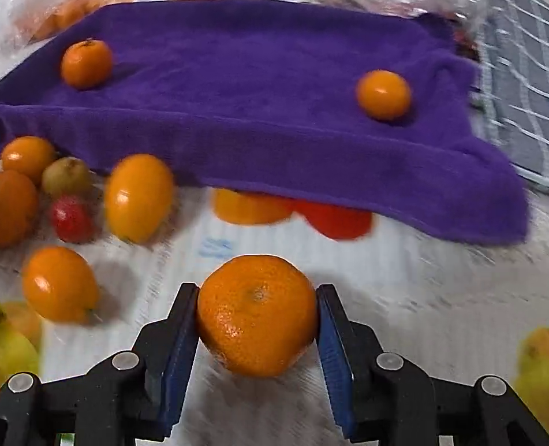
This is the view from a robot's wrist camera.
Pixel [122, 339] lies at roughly 12.8 cm from the camera.
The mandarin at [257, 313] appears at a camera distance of 9.8 cm.
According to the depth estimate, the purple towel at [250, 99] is 22.9 cm from the camera.
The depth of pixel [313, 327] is 10.5 cm.
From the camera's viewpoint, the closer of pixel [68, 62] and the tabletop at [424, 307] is the tabletop at [424, 307].
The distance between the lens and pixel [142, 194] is 14.7 cm.
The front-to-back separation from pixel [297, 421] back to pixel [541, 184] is 6.6 cm.
